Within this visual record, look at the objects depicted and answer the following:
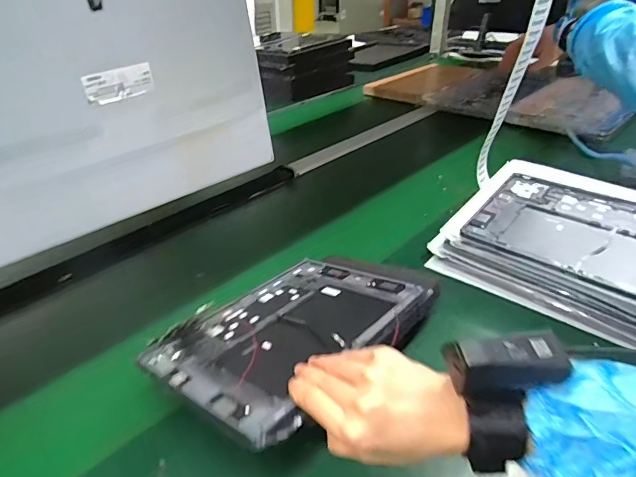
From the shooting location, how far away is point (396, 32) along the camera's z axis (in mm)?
1979

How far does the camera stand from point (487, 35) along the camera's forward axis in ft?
5.37

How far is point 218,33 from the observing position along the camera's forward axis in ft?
1.97

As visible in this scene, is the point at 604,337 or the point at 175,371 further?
the point at 604,337

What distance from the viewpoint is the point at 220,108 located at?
2.086 ft

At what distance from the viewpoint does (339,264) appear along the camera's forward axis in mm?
551

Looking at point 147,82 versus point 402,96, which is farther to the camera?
point 402,96

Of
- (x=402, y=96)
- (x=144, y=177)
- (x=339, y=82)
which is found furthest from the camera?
(x=339, y=82)

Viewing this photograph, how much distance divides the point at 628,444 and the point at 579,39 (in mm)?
729

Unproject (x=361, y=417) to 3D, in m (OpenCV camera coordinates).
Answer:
(0.027, 0.113, 0.280)

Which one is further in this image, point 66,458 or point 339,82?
point 339,82

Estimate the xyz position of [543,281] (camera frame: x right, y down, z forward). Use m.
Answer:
(0.254, 0.048, 0.521)

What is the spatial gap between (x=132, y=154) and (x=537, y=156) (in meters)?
0.76

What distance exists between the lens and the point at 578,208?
1.900 ft

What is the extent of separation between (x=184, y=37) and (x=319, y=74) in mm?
828

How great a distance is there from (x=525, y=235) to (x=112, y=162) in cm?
55.0

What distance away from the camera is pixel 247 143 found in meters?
0.67

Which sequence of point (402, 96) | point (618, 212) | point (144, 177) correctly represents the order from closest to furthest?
point (618, 212), point (144, 177), point (402, 96)

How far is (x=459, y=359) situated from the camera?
0.890ft

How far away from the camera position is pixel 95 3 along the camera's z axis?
1.432 feet

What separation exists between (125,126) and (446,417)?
539 mm

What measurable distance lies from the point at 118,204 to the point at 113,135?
9.8 cm

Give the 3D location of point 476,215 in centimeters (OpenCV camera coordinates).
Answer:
(20.3, -3.0, 58.5)
